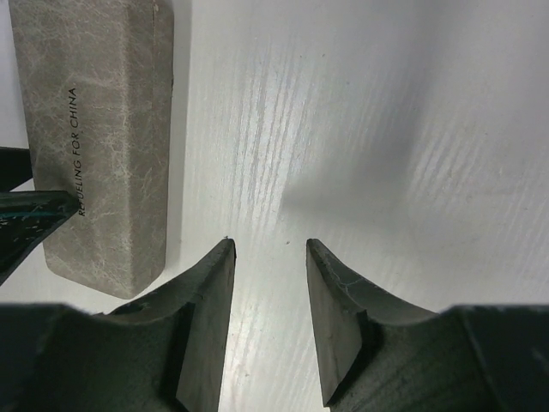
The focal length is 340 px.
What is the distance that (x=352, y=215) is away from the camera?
16.6 cm

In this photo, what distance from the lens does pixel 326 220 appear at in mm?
171

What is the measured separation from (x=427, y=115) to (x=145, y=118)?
126 millimetres

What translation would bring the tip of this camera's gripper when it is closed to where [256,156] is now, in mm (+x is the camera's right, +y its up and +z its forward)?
(-8, 43, 23)

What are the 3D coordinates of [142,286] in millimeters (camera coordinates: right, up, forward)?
(-76, -46, 193)

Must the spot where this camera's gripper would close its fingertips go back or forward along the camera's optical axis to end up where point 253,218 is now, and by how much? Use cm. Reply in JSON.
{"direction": "forward", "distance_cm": 3.5}

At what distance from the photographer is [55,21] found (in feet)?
0.47

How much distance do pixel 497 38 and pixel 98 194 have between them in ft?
0.62

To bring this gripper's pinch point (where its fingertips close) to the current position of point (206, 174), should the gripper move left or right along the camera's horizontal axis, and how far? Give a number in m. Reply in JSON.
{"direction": "left", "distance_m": 0.036}

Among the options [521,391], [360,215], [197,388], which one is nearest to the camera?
[521,391]

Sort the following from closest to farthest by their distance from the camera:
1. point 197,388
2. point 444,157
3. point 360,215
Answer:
point 197,388 < point 444,157 < point 360,215

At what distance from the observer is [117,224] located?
0.17 m

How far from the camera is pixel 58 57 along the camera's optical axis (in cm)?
14.9

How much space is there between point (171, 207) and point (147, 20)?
10.0cm

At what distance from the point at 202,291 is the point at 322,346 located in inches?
1.66

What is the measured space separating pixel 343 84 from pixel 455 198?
0.07m

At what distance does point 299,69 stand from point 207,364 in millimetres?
125

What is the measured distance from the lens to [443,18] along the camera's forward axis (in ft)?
0.42

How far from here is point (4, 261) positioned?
0.16 m

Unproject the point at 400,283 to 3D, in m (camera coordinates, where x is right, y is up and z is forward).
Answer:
(0.064, -0.039, 0.170)

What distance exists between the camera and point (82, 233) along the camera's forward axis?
18.2cm

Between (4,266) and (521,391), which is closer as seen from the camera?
(521,391)

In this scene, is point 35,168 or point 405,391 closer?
point 405,391

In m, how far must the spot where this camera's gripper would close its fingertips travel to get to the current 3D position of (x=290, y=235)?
0.03

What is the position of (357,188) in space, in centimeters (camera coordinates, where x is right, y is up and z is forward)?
(4.0, 0.9, 16.1)

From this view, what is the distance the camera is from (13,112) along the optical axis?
0.702ft

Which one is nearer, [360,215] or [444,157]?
[444,157]
